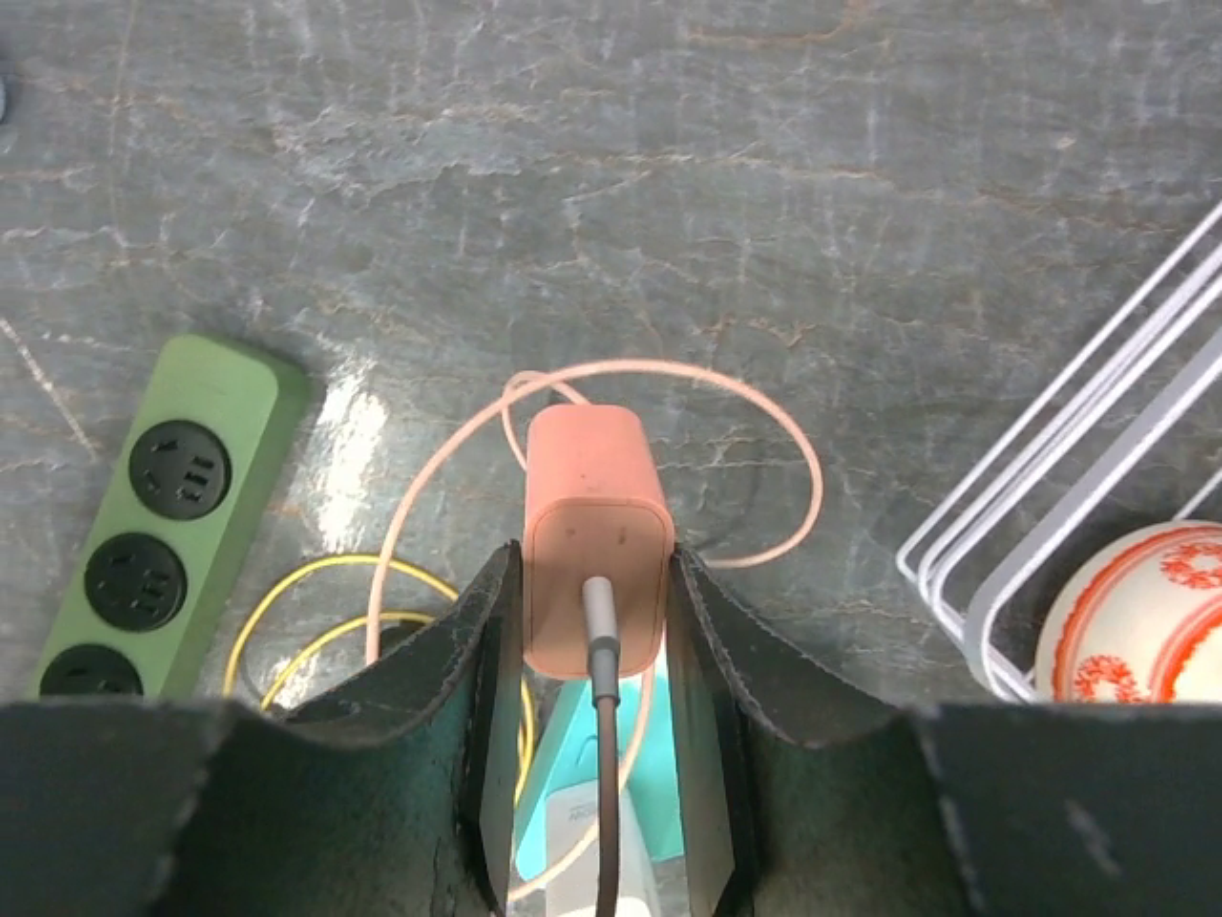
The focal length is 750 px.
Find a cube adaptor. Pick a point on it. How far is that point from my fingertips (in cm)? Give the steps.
Where the fingertips would meet: pixel (597, 564), depth: about 14.9 cm
Cube adaptor: pixel (596, 505), depth: about 13.3 cm
Forward = object depth - fingertip depth = 13.3 - 14.9 = -1.6 cm
Right of the fingertips: about 0.0 cm
Down from the fingertips: about -1.3 cm
Distance = sqrt(forward^2 + right^2 + down^2) = sqrt((-1.6)^2 + 0.0^2 + (-1.3)^2) = 2.1 cm
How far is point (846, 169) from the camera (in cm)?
30.0
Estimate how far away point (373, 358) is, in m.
0.298
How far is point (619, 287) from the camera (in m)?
0.299
